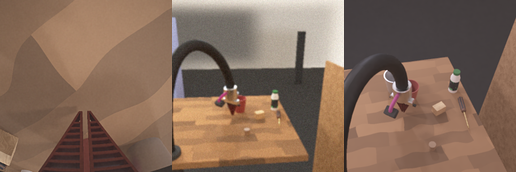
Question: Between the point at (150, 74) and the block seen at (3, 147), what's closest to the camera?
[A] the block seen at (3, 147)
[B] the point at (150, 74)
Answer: [B]

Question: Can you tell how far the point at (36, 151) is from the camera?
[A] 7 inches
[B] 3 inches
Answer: [A]

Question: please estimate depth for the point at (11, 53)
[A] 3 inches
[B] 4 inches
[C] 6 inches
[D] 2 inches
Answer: [B]

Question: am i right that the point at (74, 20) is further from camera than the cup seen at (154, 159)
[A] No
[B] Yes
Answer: [A]

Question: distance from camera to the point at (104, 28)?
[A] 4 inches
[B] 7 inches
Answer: [A]

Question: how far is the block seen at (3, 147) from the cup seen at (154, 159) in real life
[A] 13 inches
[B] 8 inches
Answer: [B]

